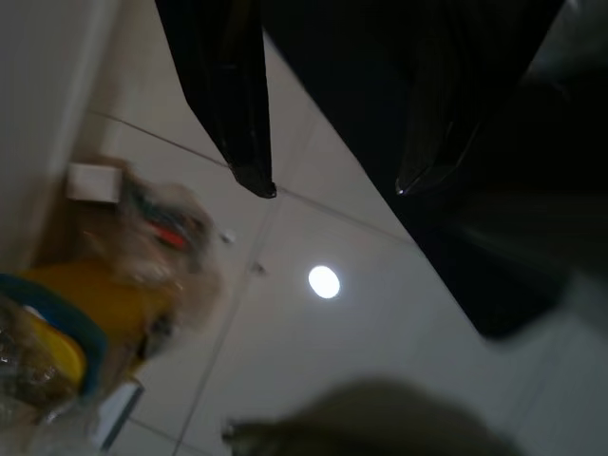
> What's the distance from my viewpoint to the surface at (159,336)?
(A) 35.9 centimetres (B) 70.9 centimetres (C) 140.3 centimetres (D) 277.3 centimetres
(B) 70.9 centimetres
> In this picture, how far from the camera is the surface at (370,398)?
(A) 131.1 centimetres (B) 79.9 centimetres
(B) 79.9 centimetres
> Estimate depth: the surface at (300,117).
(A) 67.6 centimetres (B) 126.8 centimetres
(A) 67.6 centimetres
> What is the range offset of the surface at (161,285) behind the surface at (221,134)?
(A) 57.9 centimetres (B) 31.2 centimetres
(A) 57.9 centimetres
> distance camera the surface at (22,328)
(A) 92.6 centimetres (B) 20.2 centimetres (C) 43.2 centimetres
(C) 43.2 centimetres
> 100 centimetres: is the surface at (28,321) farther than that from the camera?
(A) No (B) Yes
(A) No
